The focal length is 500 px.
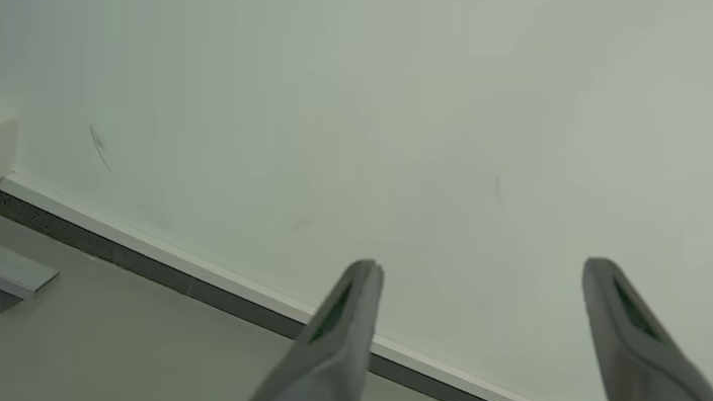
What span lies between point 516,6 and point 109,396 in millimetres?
635

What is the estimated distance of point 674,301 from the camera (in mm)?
602

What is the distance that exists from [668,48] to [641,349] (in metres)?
0.541

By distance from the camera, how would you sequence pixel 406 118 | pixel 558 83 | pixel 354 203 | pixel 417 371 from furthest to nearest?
1. pixel 417 371
2. pixel 354 203
3. pixel 406 118
4. pixel 558 83

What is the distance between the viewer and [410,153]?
2.008ft

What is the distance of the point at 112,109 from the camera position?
687 mm

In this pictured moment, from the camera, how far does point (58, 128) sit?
0.719 metres

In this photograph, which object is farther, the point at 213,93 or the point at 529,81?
the point at 213,93

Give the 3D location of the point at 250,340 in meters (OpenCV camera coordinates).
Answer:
(-0.150, 0.205, 0.753)

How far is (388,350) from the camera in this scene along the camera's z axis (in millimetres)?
738

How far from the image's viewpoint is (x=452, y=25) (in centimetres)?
53.9

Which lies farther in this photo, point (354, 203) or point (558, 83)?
point (354, 203)

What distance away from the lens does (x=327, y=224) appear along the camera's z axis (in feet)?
2.246

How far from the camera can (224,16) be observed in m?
0.601

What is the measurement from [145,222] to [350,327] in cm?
72.4

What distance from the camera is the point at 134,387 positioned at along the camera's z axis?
641mm

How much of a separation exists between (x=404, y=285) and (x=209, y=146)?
0.310 meters

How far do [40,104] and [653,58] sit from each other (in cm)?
74.2

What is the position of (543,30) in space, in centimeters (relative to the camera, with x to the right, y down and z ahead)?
(20.0, -18.5, 51.4)

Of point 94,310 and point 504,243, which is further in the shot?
point 94,310

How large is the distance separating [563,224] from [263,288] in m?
0.436

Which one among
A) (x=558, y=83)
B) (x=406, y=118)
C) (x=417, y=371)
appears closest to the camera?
(x=558, y=83)

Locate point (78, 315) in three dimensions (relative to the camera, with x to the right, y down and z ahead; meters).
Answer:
(-0.348, 0.148, 0.701)
